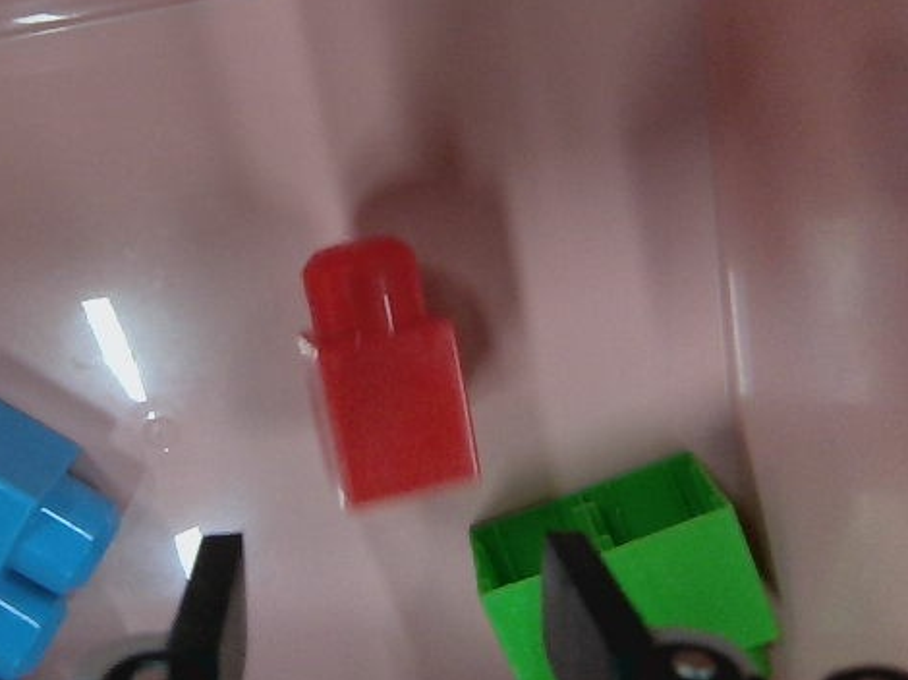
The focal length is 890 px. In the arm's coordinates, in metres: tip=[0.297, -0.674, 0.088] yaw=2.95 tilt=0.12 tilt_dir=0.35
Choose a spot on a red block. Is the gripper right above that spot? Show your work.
Red block: pixel (389, 364)
Spot straight below the gripper: (399, 494)
Gap right in the image: about -0.002 m
Gap up in the image: about 0.030 m
Image right, in the arm's axes = (cos(yaw), sin(yaw)) = (cos(2.95), sin(2.95)) = (-0.982, 0.190)
Image up, in the arm's axes = (-sin(yaw), cos(yaw)) = (-0.190, -0.982)
Move = gap right * image right + gap up * image up = -0.002 * (-0.982, 0.190) + 0.030 * (-0.190, -0.982) = (-0.004, -0.030) m
Target = tip + move = (0.297, -0.674) + (-0.004, -0.030) = (0.293, -0.704) m
Distance to move = sqrt((-0.004)^2 + (-0.030)^2) = 0.030 m
Lined up (within 0.02 m)? 0.030 >= 0.02, so no
